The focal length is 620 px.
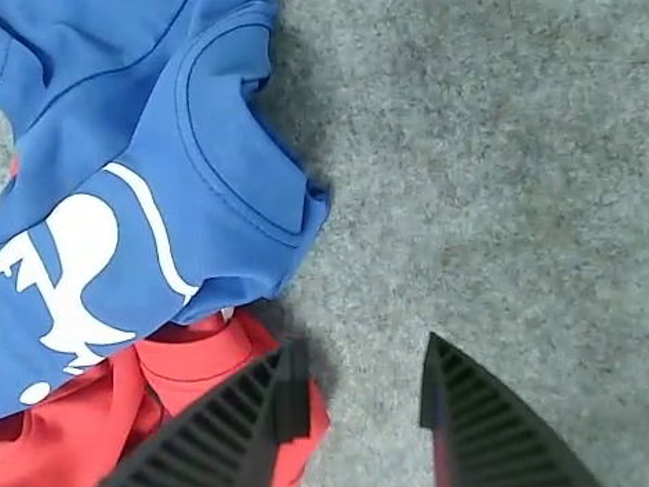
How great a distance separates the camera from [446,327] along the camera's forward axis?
25.5 cm

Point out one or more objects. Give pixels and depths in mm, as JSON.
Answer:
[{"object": "red shirt", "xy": [71, 458], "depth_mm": 235}]

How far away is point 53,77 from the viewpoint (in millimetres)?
242

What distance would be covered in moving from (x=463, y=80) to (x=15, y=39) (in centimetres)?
17.4

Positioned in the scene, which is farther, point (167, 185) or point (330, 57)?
point (330, 57)

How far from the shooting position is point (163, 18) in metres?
0.251

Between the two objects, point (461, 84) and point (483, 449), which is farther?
point (461, 84)

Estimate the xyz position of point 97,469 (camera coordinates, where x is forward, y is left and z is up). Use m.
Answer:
(0.237, 0.085, -0.085)

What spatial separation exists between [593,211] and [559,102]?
0.147ft

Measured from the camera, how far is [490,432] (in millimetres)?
99

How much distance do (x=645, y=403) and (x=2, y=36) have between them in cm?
29.2

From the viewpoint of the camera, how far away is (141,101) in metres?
0.242

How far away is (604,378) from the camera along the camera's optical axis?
249 mm

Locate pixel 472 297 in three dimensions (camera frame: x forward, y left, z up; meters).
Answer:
(0.252, -0.061, -0.022)

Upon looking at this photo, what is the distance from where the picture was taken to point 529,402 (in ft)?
0.832

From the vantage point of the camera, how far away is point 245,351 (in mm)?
227

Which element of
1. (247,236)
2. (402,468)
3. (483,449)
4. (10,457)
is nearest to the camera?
(483,449)

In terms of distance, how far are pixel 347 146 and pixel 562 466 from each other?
181 millimetres
